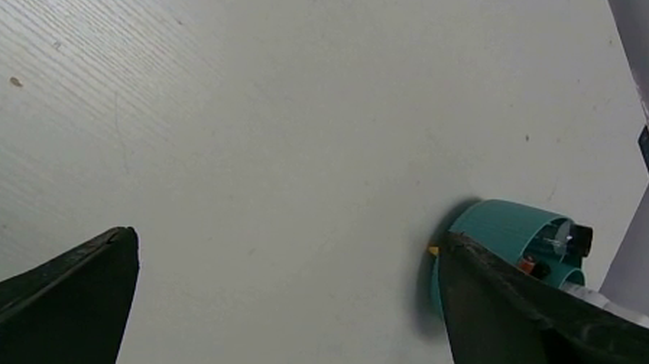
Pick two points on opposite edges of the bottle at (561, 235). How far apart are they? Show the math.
Real size ≈ 3.4 cm
Endpoints: (558, 255), (564, 220)
Size in pixels = √((564 − 558)² + (255 − 220)²) = 36 px
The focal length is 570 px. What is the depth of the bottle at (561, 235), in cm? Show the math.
Distance from the camera = focal length × real size ÷ size in pixels = 570 × 3.4 ÷ 36 = 53.8 cm
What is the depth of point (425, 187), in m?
0.541
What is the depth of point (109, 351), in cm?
13.1
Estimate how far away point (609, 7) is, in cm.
70.1
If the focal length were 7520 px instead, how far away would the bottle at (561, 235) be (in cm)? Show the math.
Distance from the camera = focal length × real size ÷ size in pixels = 7520 × 3.4 ÷ 36 = 710.2 cm
